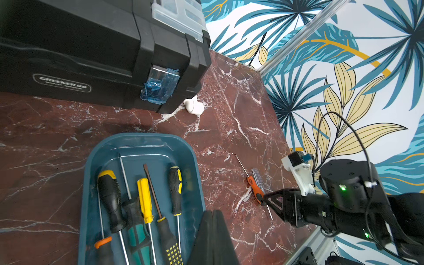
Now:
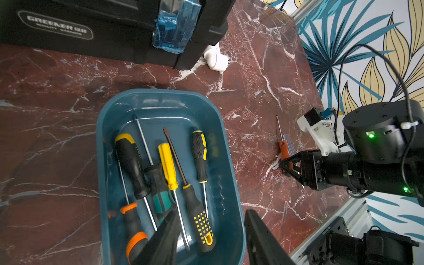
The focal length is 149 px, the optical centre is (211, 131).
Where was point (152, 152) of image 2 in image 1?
[131, 186]
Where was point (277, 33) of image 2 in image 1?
[246, 84]
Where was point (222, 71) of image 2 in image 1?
[199, 115]
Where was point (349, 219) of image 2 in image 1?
[317, 249]
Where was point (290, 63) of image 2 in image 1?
[257, 108]
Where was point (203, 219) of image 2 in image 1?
[175, 251]
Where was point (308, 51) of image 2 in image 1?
[273, 97]
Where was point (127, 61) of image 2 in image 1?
[116, 106]
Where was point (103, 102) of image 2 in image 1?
[90, 141]
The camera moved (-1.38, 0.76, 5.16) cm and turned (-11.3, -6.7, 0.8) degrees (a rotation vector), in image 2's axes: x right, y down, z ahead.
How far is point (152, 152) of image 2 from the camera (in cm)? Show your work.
In image 1: (131, 186)
Lens distortion: small
Corrected for the turn = (131, 186) rotated by (11.3, 6.7, -0.8) degrees = (156, 153)
Disparity in x = 156 - 152 = 4 px, too small to triangulate
Depth ≈ 23.5 cm
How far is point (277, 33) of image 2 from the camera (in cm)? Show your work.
In image 1: (246, 84)
Lens distortion: small, but non-square pixels can throw off triangulation
Depth ≈ 54.1 cm
